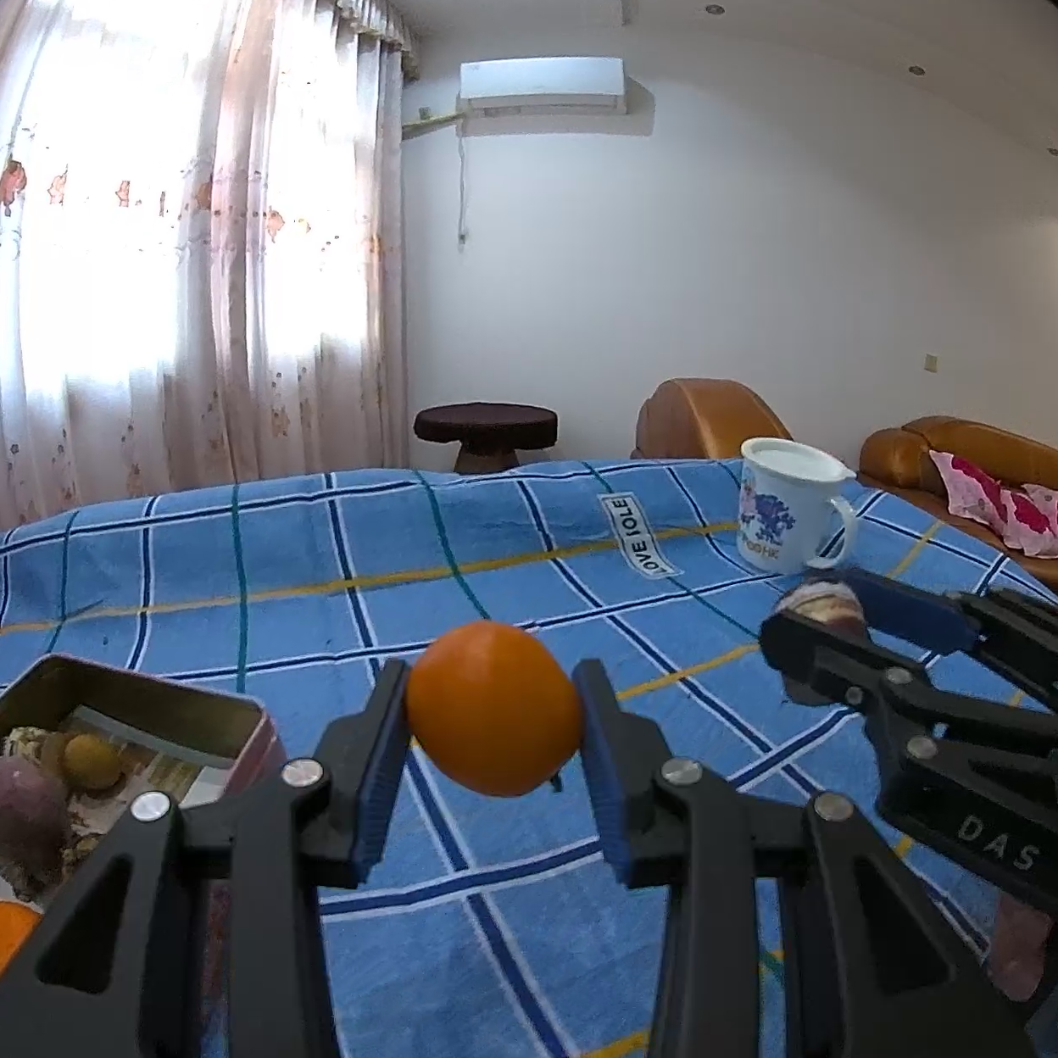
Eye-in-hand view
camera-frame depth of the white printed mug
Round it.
approximately 0.35 m
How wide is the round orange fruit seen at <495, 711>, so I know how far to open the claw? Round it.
approximately 0.03 m
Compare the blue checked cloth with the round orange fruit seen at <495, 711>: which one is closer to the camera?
the round orange fruit
